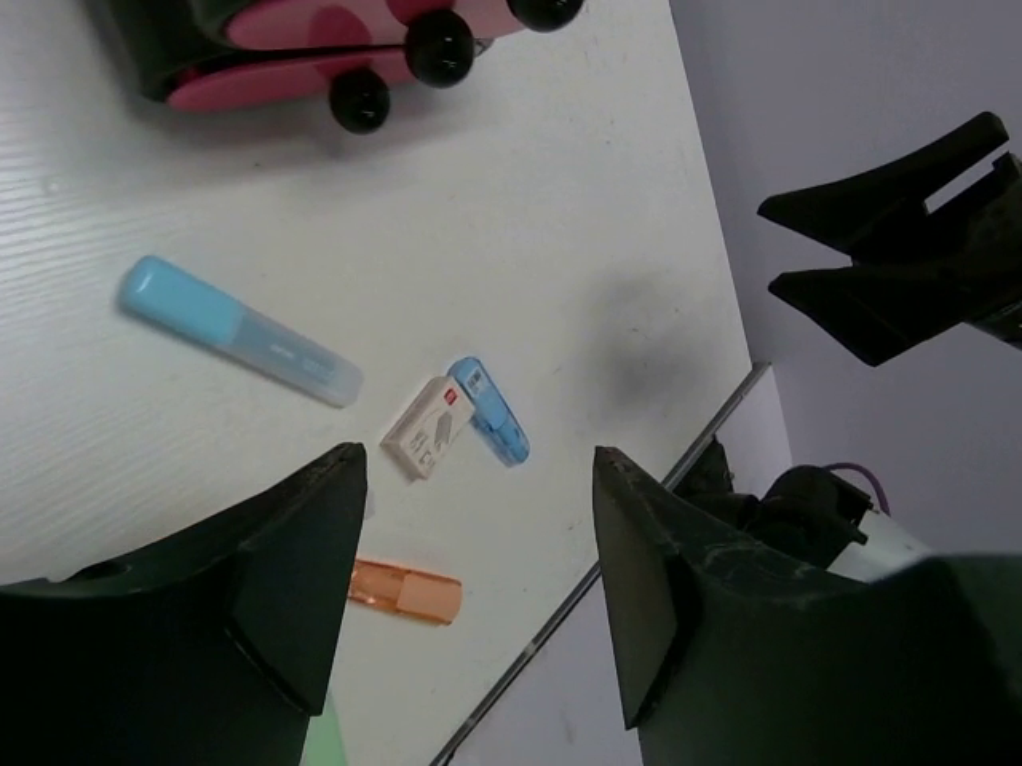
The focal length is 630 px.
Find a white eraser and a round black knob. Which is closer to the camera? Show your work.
White eraser: at (441, 410), depth ≈ 36.4 cm
Round black knob: at (438, 40), depth ≈ 25.5 cm
Compare the depths: 25.5 < 36.4
Closer: round black knob
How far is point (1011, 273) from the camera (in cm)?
29.4
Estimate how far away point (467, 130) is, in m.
0.409
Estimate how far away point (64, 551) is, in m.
0.239
